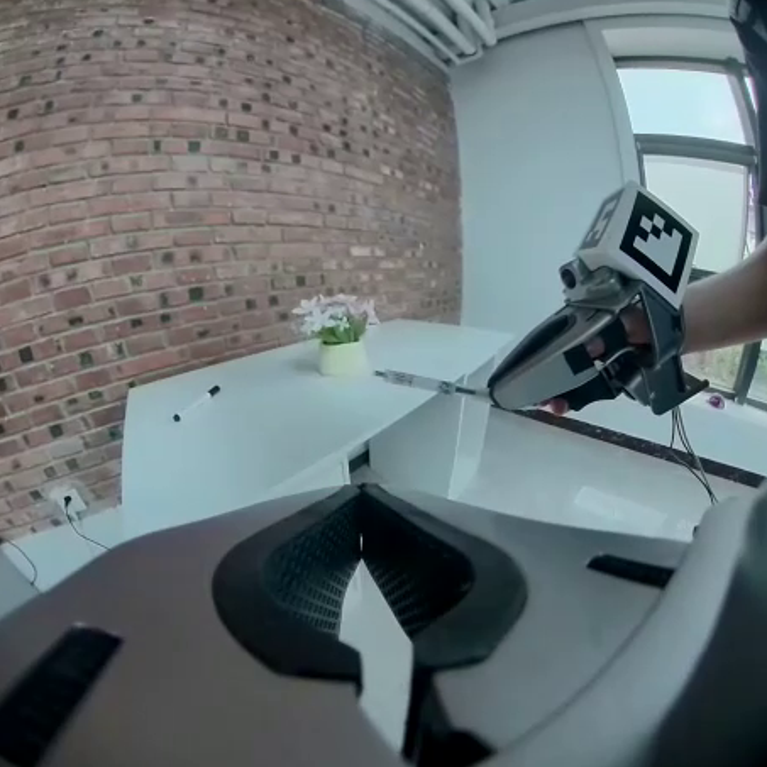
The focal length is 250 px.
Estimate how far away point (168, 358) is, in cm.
71.4
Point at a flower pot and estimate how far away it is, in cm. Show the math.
Pixel: (341, 361)
Opposite edges: (318, 362), (367, 357)
Apparent size = √((367 - 318)² + (362 - 357)²) = 49 px
True size ≈ 12.8 cm
Depth = focal length × true size / apparent size = 250 × 12.8 / 49 = 65.3 cm
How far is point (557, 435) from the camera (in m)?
1.480
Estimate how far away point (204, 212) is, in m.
0.694
